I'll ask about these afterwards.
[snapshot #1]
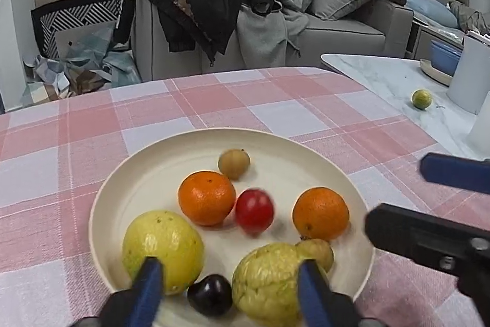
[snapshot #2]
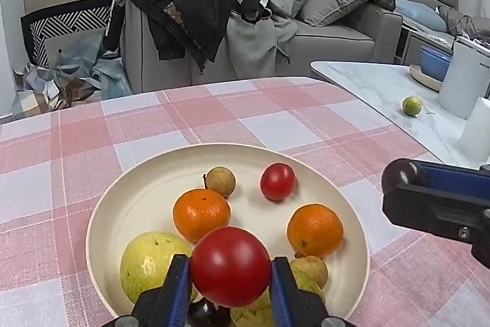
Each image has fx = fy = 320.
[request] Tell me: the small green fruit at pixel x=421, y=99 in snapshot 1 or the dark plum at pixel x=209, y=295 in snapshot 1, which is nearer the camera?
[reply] I'd say the dark plum.
